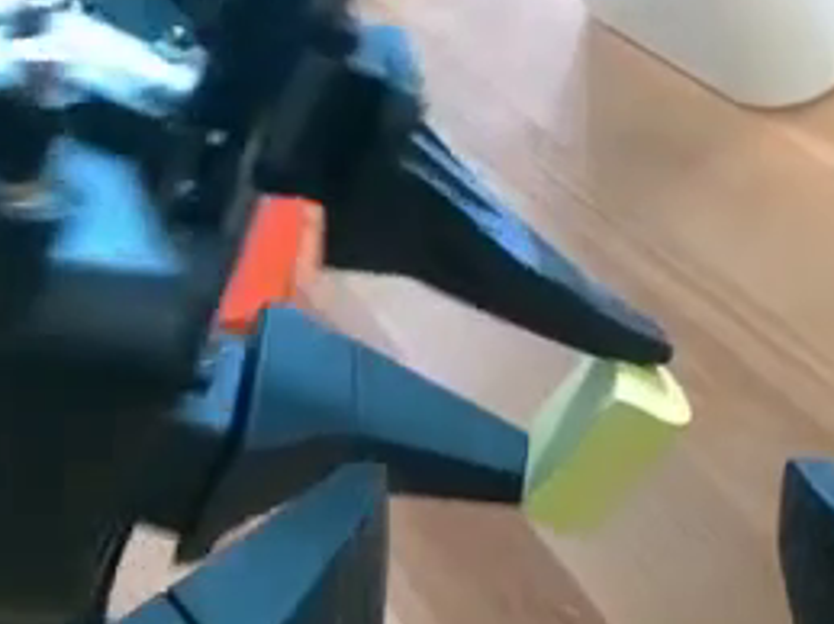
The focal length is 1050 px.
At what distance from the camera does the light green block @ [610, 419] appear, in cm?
18.6
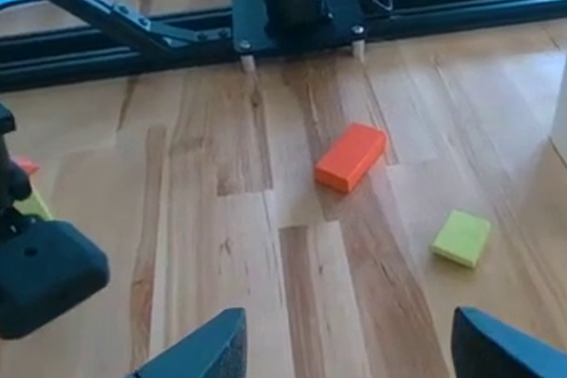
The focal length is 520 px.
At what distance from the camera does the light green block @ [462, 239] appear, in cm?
34.0
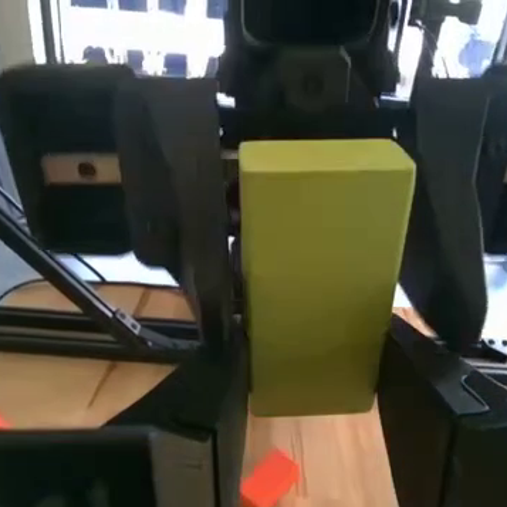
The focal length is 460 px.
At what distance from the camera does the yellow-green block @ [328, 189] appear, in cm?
7.8
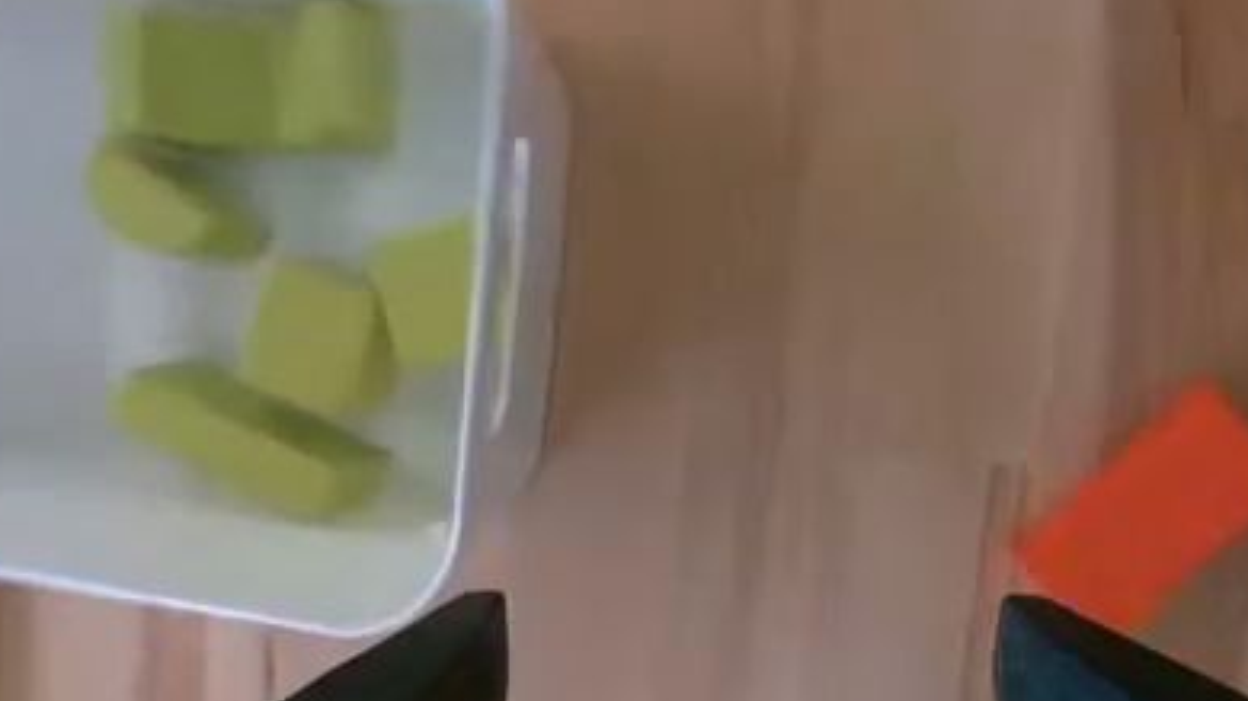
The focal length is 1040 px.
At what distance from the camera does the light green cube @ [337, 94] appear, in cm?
23.8
